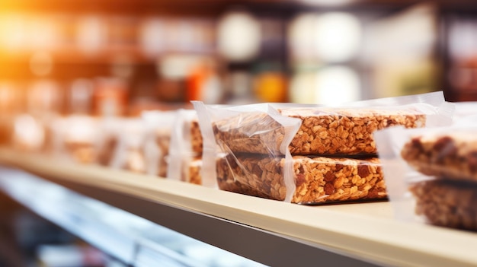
Operator: Compute the depth of the clear plastic wrapper at pixel (x=312, y=140) in camera coordinates. Use mm. Roughly is fine. Leave out the unit.
Robot: 505
Operator: Compute the depth of point (x=412, y=113) in camera coordinates. Use mm. Roughly is fine. Leave out the unit.
Robot: 509
Operator: Compute the depth of point (x=193, y=158) in camera coordinates. Use mm. Roughly is fine. Leave out the unit.
Robot: 562
Operator: Compute the depth of point (x=424, y=163) in camera coordinates. Use mm. Roughly is fine. Leave out the unit.
Robot: 453
Operator: Compute the depth of point (x=401, y=199) in camera coordinates. Use mm. Roughly is fine. Leave out the unit.
Robot: 457
